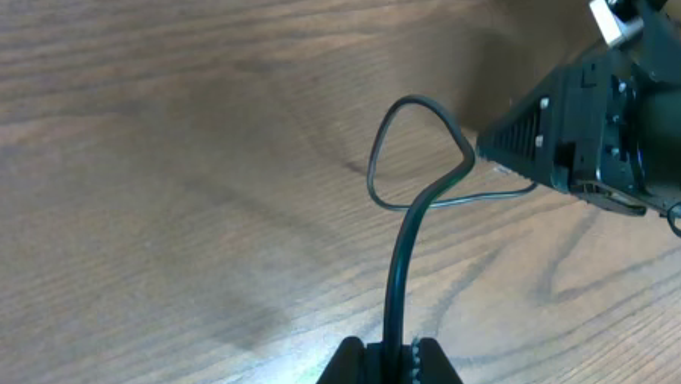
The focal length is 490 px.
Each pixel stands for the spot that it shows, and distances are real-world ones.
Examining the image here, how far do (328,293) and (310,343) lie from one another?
34mm

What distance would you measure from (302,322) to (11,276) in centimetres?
17.1

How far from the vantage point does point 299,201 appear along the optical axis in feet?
1.102

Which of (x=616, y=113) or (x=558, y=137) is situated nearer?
(x=616, y=113)

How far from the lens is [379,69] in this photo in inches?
14.20

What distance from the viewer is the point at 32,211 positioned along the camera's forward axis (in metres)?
0.313

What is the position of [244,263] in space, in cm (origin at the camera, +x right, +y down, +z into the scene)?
(-6.0, 4.6, 32.4)

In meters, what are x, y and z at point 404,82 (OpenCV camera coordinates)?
(0.048, -0.081, 0.361)

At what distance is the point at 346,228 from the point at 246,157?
0.082 meters

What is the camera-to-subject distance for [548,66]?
0.382 meters

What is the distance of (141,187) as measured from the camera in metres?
0.324

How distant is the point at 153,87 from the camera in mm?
336

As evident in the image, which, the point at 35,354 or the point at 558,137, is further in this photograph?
the point at 35,354

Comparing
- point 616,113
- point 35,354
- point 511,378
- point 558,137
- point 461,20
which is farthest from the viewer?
point 461,20

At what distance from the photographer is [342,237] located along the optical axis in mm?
335

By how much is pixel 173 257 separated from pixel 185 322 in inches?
1.61

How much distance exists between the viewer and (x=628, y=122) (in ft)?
0.738

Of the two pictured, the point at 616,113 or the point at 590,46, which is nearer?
the point at 616,113

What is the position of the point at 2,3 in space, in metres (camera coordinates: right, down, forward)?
(-0.212, -0.119, 0.332)

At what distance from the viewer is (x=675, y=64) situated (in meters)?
0.255

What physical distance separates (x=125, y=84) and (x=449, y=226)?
0.777 ft

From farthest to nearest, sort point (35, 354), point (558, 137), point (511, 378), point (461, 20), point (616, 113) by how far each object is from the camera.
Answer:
point (461, 20) → point (511, 378) → point (35, 354) → point (558, 137) → point (616, 113)

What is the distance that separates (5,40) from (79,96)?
0.184ft
